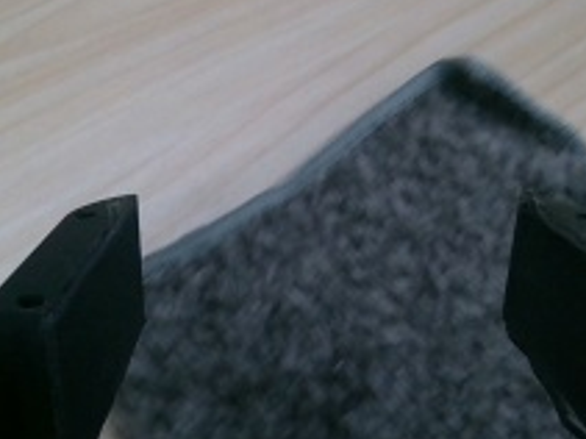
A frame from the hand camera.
**depth from camera for the point at (73, 176)
No need to be exact. Say it as you would aloud.**
one hundred sixty millimetres

**Find the depth of the point at (265, 201). No need to be exact. Say it as you would aloud.**
one hundred sixty millimetres

**Calculate the distance from the point at (129, 234) to the point at (520, 148). No need to be exact. Say it as you would aloud.**
one hundred seventeen millimetres

